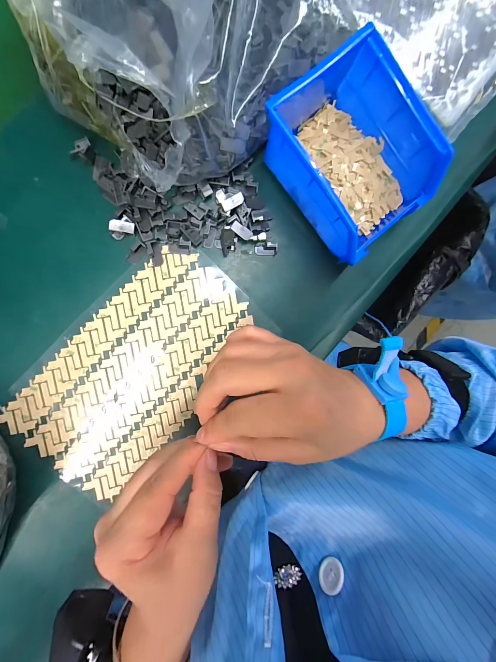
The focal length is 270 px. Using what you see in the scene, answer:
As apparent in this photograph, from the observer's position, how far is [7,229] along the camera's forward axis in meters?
0.245

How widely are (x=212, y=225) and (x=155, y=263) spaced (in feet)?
0.215

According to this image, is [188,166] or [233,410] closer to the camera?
[233,410]

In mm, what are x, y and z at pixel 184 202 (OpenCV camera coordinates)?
(-60, -122, 261)

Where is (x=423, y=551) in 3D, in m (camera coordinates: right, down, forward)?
(0.104, 0.131, 0.163)

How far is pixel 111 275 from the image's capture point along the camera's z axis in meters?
0.257

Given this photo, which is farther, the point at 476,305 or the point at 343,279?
the point at 476,305

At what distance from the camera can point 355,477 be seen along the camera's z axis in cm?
20.9

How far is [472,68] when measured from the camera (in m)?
0.278

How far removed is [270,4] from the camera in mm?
208

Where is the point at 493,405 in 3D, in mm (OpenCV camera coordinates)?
(187, 57, 210)

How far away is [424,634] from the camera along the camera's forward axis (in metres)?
0.135

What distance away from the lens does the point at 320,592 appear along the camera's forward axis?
0.182 metres

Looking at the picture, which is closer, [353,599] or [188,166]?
[353,599]

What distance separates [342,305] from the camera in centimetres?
28.6

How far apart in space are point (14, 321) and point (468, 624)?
37.2 cm

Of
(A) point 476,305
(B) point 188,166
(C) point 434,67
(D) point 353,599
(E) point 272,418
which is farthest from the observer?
(A) point 476,305

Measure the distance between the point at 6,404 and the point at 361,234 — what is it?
37.3cm

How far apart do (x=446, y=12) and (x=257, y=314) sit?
0.353 m

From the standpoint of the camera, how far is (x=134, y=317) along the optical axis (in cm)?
26.0

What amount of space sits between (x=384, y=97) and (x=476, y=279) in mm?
475

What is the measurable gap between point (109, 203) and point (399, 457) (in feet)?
1.064

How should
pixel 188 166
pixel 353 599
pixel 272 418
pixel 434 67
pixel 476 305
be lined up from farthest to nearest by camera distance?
pixel 476 305, pixel 434 67, pixel 188 166, pixel 353 599, pixel 272 418
